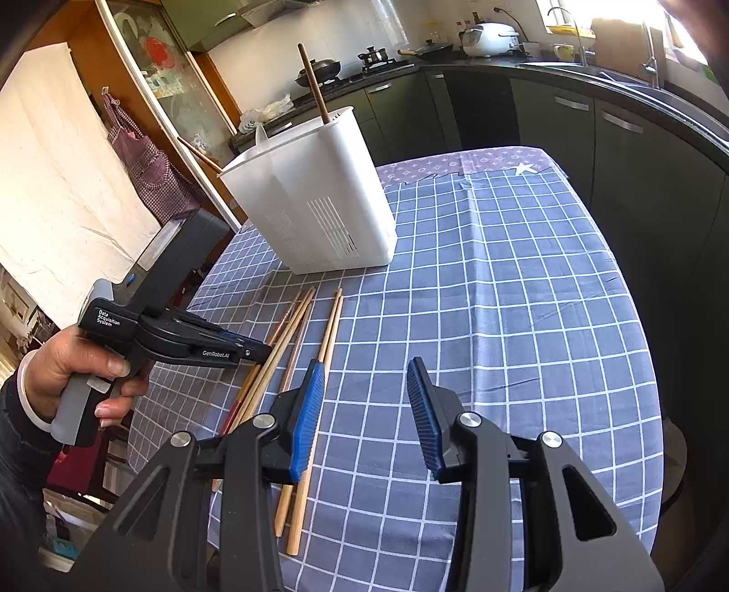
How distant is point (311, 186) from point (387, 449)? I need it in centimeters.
I get 21.8 cm.
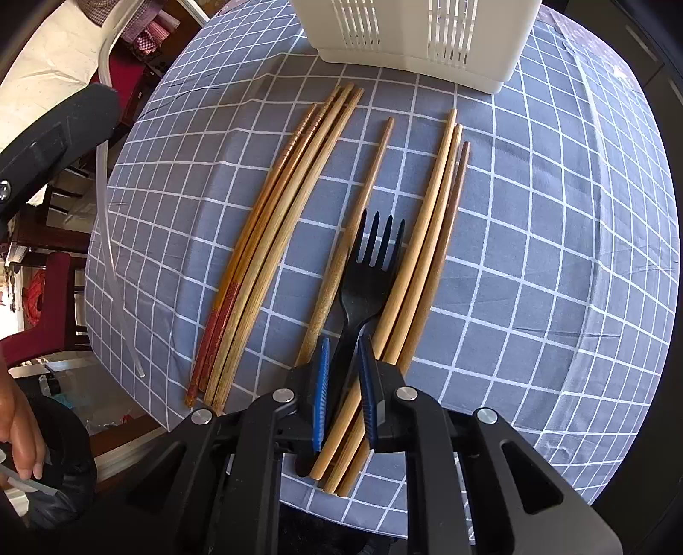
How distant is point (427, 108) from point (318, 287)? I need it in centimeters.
I get 12.8 cm.
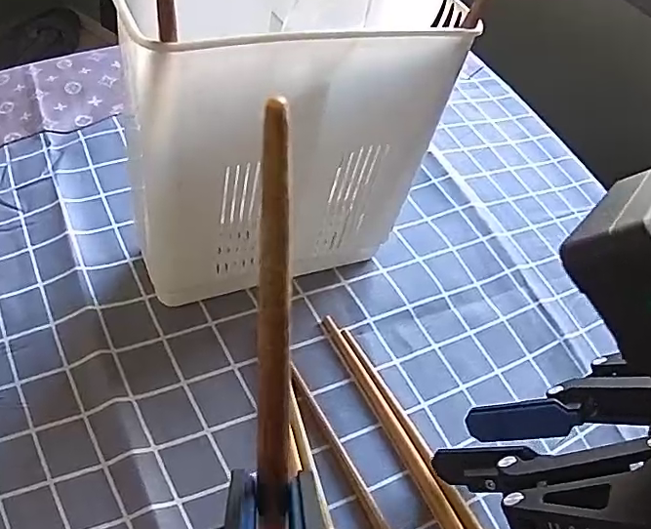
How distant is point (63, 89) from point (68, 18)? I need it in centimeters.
I get 162.0 cm.
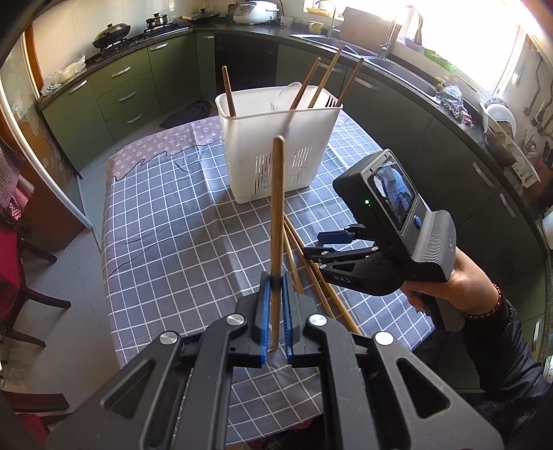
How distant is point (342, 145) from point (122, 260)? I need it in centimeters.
I get 47.0 cm.
